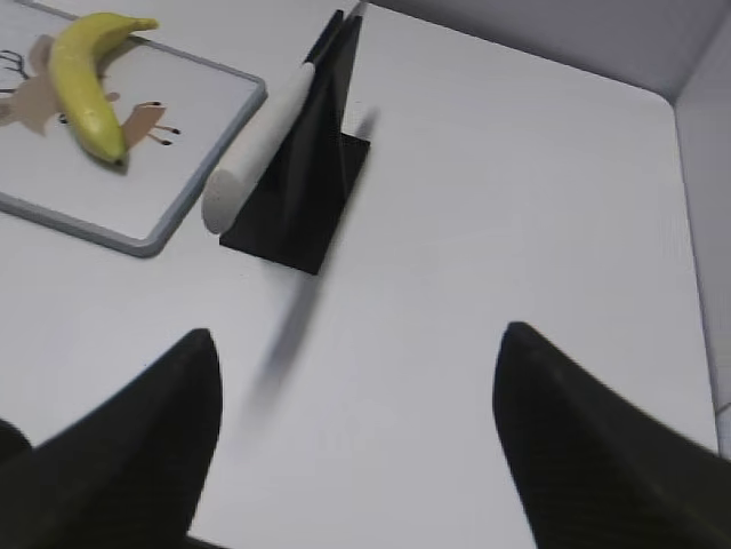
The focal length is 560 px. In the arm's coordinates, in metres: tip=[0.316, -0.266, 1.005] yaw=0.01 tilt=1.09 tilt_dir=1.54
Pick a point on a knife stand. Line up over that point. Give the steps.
Knife stand: at (299, 172)
Going straight down, the gripper lands: below the image
Offset right in the image ≈ -0.025 m
Offset up in the image ≈ 0.218 m
Image right, in the arm's axes = (cos(yaw), sin(yaw)) = (cos(0.01), sin(0.01)) = (1.000, 0.010)
Image up, in the arm's axes = (-sin(yaw), cos(yaw)) = (-0.010, 1.000)
Move = offset right × image right + offset up × image up = -0.025 × (1.000, 0.010) + 0.218 × (-0.010, 1.000) = (-0.027, 0.218) m
Target = tip + move = (0.316, -0.266) + (-0.027, 0.218) = (0.289, -0.048) m
Length of the move = √((-0.027)² + 0.218²) = 0.220 m
Already lined up (within 0.02 m)? 0.220 ≥ 0.02, so no
